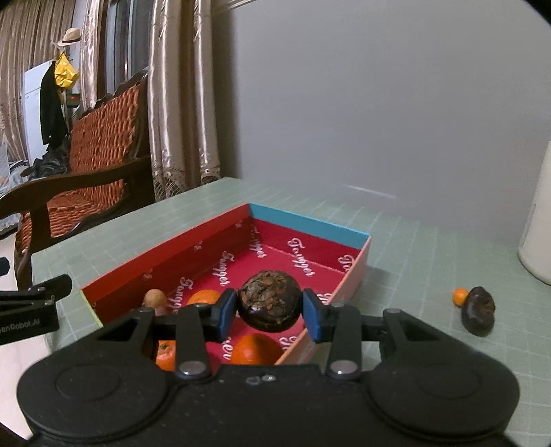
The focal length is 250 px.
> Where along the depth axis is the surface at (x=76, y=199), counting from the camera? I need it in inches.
45.4
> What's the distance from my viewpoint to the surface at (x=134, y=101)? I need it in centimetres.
72.4
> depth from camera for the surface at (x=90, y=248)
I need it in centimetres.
34.6
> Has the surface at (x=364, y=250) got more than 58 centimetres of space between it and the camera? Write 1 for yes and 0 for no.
0
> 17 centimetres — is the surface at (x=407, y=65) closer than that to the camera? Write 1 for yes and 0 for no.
0
